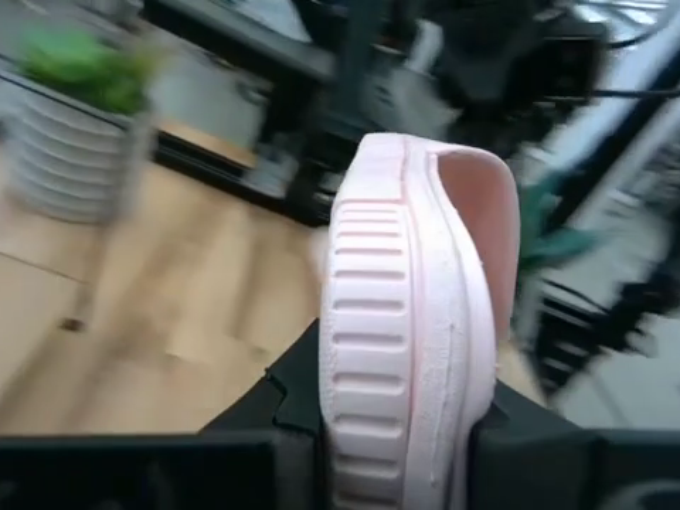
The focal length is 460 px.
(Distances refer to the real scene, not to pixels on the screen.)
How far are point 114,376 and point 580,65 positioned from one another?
41.1 cm

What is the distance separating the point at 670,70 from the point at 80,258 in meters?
0.693

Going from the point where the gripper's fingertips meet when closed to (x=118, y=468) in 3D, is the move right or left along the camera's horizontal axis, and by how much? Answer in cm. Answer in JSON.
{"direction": "left", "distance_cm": 2.3}

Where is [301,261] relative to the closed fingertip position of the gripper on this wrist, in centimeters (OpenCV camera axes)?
(-5.8, -1.2, 49.7)

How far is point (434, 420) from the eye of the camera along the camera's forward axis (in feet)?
0.206

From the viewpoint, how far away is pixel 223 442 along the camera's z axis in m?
0.034

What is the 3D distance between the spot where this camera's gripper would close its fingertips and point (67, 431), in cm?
28.9

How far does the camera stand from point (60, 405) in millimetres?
313

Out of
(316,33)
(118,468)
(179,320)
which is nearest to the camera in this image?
(118,468)

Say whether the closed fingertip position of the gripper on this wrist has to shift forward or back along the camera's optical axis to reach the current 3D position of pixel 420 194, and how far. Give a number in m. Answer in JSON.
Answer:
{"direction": "back", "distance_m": 0.028}

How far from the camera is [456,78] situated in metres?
0.301

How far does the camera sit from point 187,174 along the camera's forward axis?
65.5 cm

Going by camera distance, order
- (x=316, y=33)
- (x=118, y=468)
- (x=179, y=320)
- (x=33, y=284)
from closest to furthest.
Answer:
1. (x=118, y=468)
2. (x=33, y=284)
3. (x=179, y=320)
4. (x=316, y=33)

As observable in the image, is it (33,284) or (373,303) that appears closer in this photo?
(373,303)

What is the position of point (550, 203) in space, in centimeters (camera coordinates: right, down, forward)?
(30.6, -7.5, 68.1)

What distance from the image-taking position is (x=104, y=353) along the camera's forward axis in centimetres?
36.3

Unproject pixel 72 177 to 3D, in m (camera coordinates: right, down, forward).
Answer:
(-0.261, -0.075, 0.436)

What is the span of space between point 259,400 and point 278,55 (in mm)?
873

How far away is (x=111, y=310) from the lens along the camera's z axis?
1.312ft

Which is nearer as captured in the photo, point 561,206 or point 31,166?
point 31,166

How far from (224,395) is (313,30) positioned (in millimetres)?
800

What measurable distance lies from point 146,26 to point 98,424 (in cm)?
82.3

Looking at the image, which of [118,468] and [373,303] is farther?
[373,303]

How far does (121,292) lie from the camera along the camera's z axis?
1.384ft

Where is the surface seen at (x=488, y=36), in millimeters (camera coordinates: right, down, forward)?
(94, -139, 296)

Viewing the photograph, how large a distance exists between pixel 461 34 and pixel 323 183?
14.77 inches

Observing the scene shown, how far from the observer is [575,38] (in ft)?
1.034
